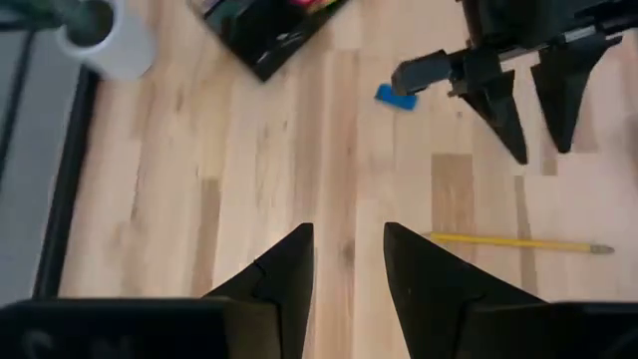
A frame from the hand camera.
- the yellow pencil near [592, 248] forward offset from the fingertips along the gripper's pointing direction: 19cm.
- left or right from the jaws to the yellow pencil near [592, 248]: Right.
